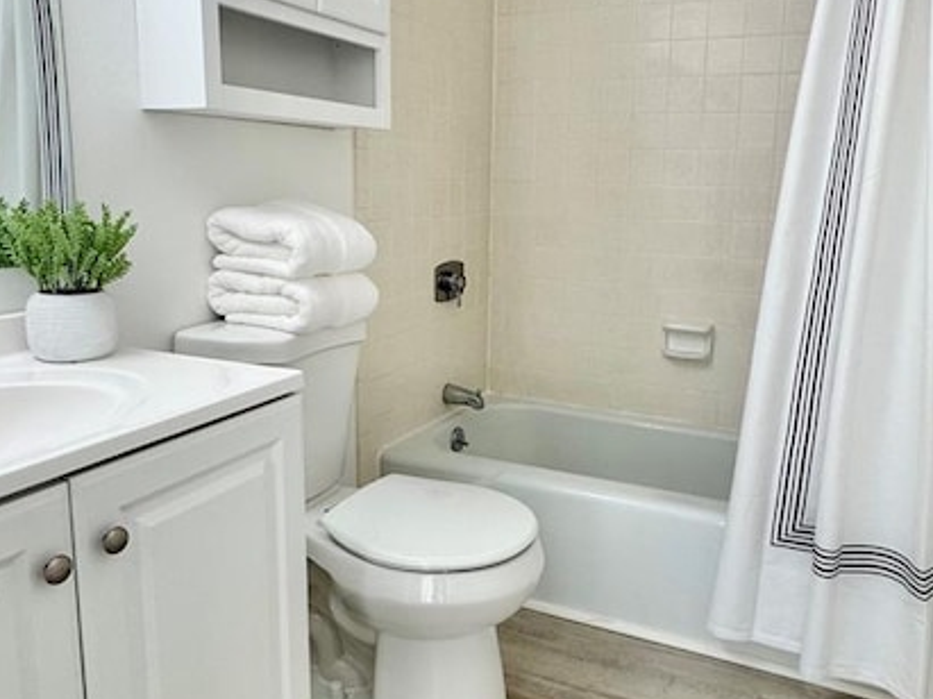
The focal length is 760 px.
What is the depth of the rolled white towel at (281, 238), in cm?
153.6
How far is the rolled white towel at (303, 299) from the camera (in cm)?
153.0
